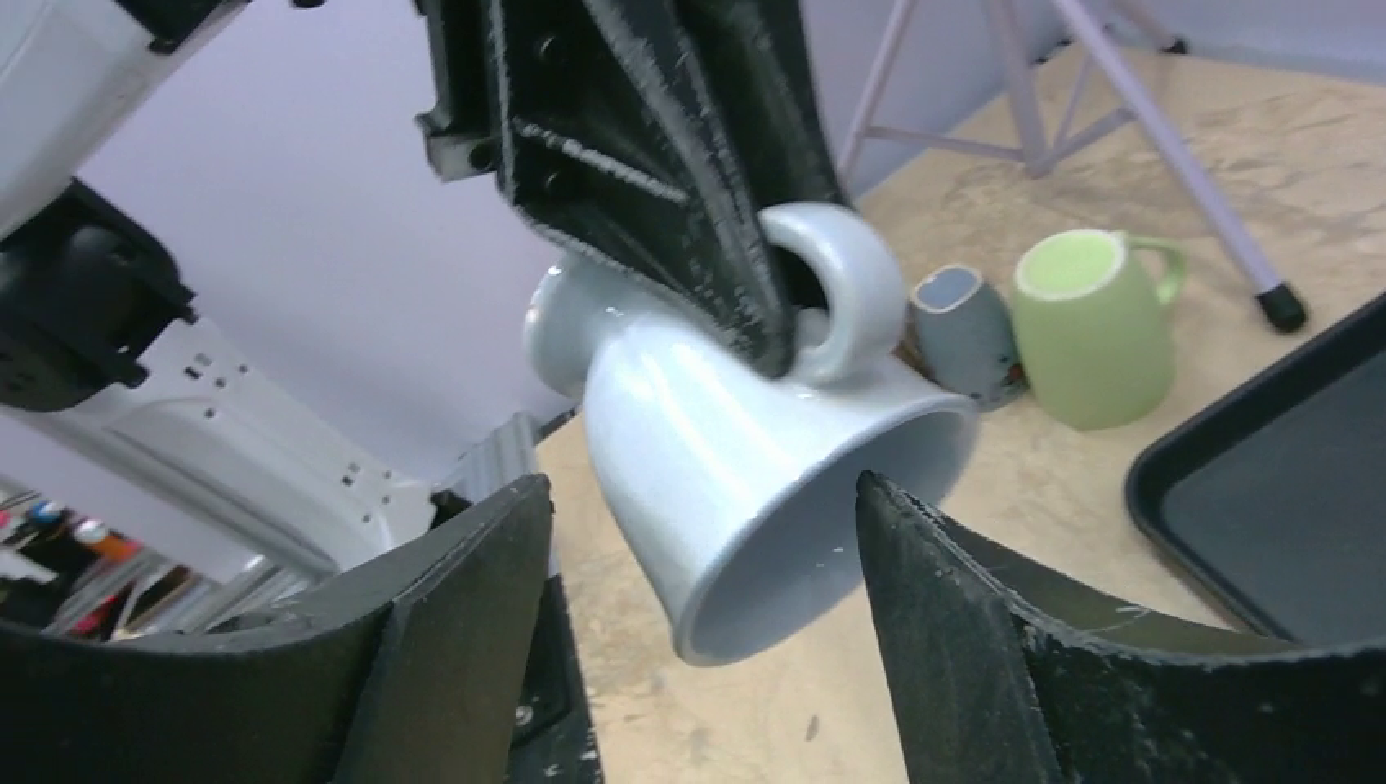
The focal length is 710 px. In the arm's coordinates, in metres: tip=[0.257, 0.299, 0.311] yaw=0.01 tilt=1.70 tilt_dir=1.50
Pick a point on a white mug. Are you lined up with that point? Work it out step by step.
White mug: at (734, 449)
Spot straight below the gripper: (697, 527)
Gap right in the picture ~ 0.019 m
Gap up in the picture ~ -0.002 m
Picture right, in the arm's axes = (cos(yaw), sin(yaw)) = (cos(0.01), sin(0.01)) = (1.000, 0.010)
Picture up, in the arm's axes = (-sin(yaw), cos(yaw)) = (-0.010, 1.000)
Move = gap right * picture right + gap up * picture up = 0.019 * (1.000, 0.010) + (-0.002) * (-0.010, 1.000) = (0.019, -0.002) m
Goal = tip + move = (0.257, 0.299) + (0.019, -0.002) = (0.276, 0.297) m
Distance to move = sqrt(0.019**2 + (-0.002)**2) = 0.019 m
Lined up (within 0.02 m)? 0.019 < 0.02, so yes
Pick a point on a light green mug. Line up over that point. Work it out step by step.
Light green mug: at (1089, 302)
Spot straight below the gripper: (697, 527)
Gap right in the picture ~ 0.137 m
Gap up in the picture ~ 0.228 m
Picture right, in the arm's axes = (cos(yaw), sin(yaw)) = (cos(0.01), sin(0.01)) = (1.000, 0.010)
Picture up, in the arm's axes = (-sin(yaw), cos(yaw)) = (-0.010, 1.000)
Move = gap right * picture right + gap up * picture up = 0.137 * (1.000, 0.010) + 0.228 * (-0.010, 1.000) = (0.135, 0.229) m
Goal = tip + move = (0.257, 0.299) + (0.135, 0.229) = (0.392, 0.528) m
Distance to move = sqrt(0.135**2 + 0.229**2) = 0.266 m
Lined up before the move (within 0.02 m)? 0.266 >= 0.02, so no
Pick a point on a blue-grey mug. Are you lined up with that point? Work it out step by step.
Blue-grey mug: at (965, 342)
Spot straight below the gripper: (697, 527)
Gap right in the picture ~ 0.074 m
Gap up in the picture ~ 0.277 m
Picture right, in the arm's axes = (cos(yaw), sin(yaw)) = (cos(0.01), sin(0.01)) = (1.000, 0.010)
Picture up, in the arm's axes = (-sin(yaw), cos(yaw)) = (-0.010, 1.000)
Move = gap right * picture right + gap up * picture up = 0.074 * (1.000, 0.010) + 0.277 * (-0.010, 1.000) = (0.071, 0.278) m
Goal = tip + move = (0.257, 0.299) + (0.071, 0.278) = (0.328, 0.577) m
Distance to move = sqrt(0.071**2 + 0.278**2) = 0.287 m
Lined up (within 0.02 m)? 0.287 >= 0.02, so no
